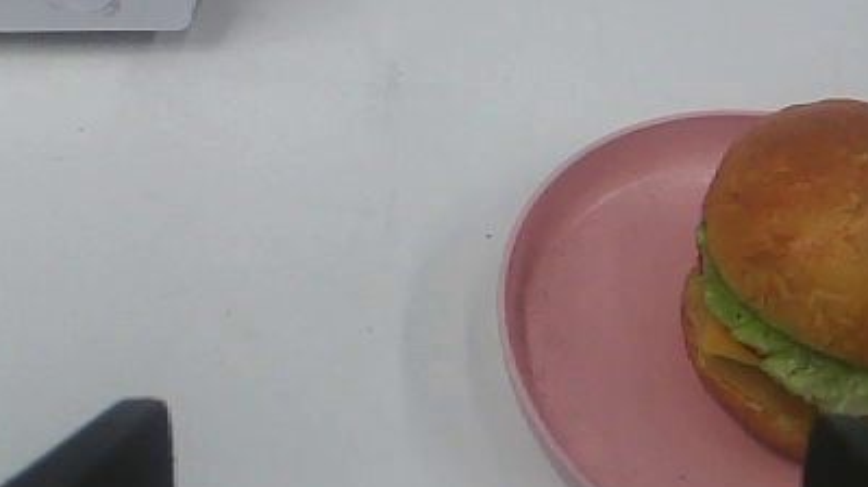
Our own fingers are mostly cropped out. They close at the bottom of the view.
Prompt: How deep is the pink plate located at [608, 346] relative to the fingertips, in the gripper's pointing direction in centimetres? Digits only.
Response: 26.6

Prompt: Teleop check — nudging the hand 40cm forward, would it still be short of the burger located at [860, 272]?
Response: no

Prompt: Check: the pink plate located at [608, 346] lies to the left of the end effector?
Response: no

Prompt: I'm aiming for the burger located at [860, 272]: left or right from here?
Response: right

